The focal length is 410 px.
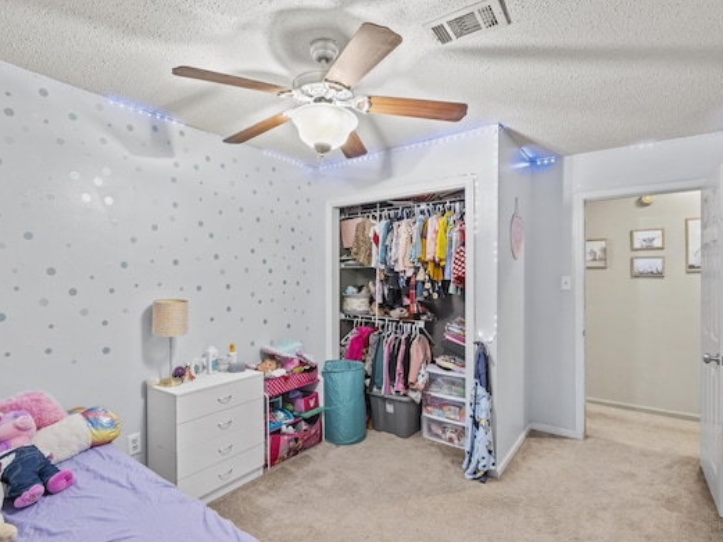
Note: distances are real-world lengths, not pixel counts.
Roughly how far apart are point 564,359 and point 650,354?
122cm

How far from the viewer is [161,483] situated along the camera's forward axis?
165cm

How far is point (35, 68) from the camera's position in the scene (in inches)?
79.2

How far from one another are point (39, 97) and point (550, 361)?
4.05 meters

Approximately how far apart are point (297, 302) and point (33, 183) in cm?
203

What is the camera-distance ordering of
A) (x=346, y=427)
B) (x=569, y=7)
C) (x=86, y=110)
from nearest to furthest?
1. (x=569, y=7)
2. (x=86, y=110)
3. (x=346, y=427)

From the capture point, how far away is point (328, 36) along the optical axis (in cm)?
180

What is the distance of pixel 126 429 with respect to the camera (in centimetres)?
238

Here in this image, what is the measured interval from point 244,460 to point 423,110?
2325 mm

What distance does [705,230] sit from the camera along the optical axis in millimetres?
2813

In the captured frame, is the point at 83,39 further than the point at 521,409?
No

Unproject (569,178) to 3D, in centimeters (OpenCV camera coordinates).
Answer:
(174, -78, 361)

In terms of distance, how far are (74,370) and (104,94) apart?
5.13 feet

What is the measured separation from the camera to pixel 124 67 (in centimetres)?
202

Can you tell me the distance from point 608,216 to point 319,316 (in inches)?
124

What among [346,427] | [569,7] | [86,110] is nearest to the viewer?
[569,7]

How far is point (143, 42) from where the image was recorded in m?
1.81

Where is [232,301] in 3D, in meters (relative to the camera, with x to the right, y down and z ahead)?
(-0.96, 0.23, 3.02)

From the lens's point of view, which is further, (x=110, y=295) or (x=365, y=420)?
(x=365, y=420)

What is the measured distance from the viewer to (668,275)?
4.13m

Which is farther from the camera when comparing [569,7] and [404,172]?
[404,172]

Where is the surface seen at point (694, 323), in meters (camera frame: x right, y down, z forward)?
(3.06, 0.49, 4.01)

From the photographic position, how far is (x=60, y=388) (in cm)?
211
